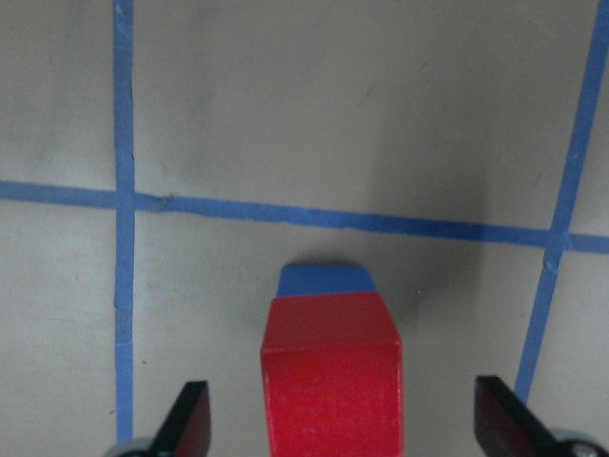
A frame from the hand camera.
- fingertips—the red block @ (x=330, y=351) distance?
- The fingertips are 18 mm from the red block @ (x=330, y=351).
